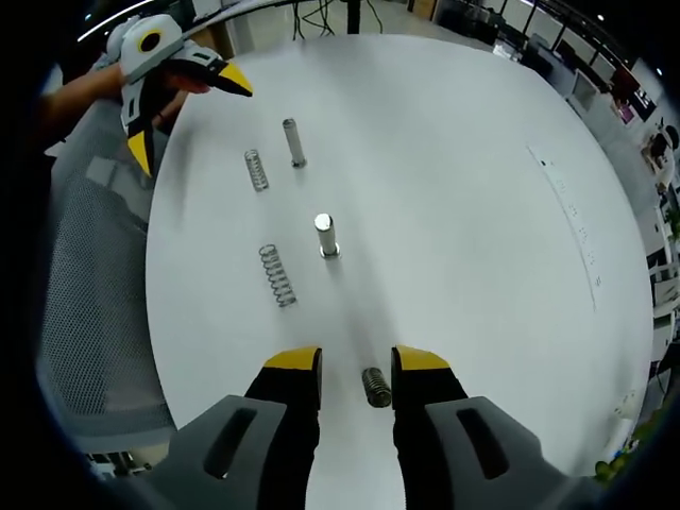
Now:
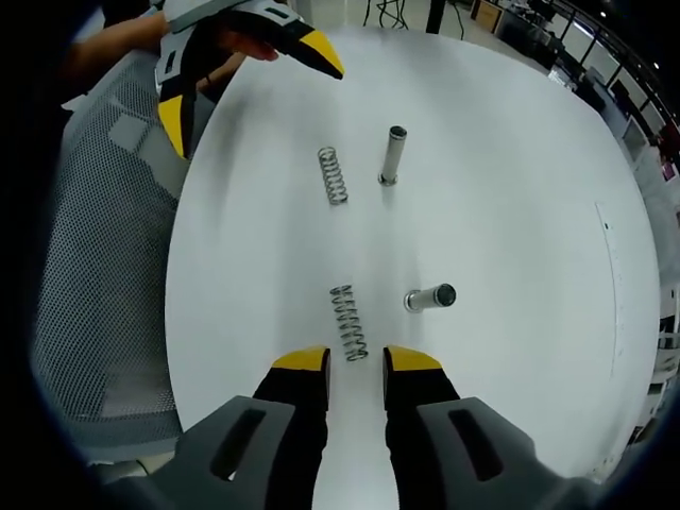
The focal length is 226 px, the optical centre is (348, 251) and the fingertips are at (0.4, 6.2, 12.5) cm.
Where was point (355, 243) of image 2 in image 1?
[277, 217]
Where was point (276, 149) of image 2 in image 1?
[218, 161]
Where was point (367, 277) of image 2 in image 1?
[290, 244]
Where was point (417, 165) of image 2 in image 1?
[331, 149]
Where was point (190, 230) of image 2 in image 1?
[161, 245]
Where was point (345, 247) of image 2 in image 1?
[270, 221]
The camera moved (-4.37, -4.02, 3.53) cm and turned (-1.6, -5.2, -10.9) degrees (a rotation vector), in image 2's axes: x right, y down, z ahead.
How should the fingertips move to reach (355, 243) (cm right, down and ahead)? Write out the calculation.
Match in image 1: (277, 217)
Lens distortion: small
With the camera's turn undone = (277, 217) rotated by (1.6, 5.2, 10.9) degrees = (307, 201)
Disparity in x = 307 - 355 = -48 px
Pixels from centre = 307 - 348 = -41 px
Depth = (focal length * move right - pixels from centre * move ahead) / disparity = (226 * (-4.37) - (-41) * 3.53) / (-48) = (-987.62 - (-144.73)) / (-48) = -842.89 / (-48) = 17.6 cm
Right of the camera = (x - centre x) * depth / focal length = (355 - 348) * 17.6 / 226 = 0.5 cm
Down from the camera = (y - centre y) * depth / focal length = (243 - 251) * 17.6 / 226 = -0.6 cm
Offset = (right, down, depth) - fingertips = (0.5, -0.6, 17.6) - (0.4, 6.2, 12.5) = (0.1, -6.8, 5.1) cm
Would the fingertips close on that exact spot? no
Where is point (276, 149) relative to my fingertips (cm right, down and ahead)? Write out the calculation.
Match in image 1: (218, 161)
Lens distortion: too large to triangulate
Estimated depth: about 19.5 cm
Right of the camera: about -6.9 cm
Down from the camera: about -9.9 cm
Offset = (right, down, depth) - fingertips = (-6.9, -9.9, 19.5) - (0.4, 6.2, 12.5) = (-7.3, -16.1, 7.0) cm
Would the fingertips close on that exact spot? no
